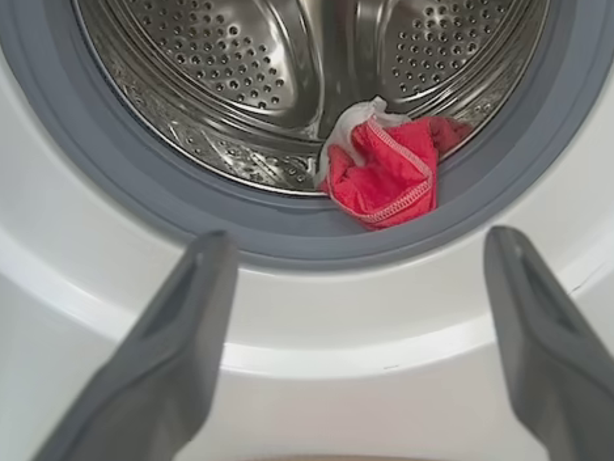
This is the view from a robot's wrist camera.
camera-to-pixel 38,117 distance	36 cm
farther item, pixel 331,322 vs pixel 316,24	Pixel 316,24
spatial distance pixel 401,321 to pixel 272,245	10 cm
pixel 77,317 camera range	42 cm
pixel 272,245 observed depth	41 cm
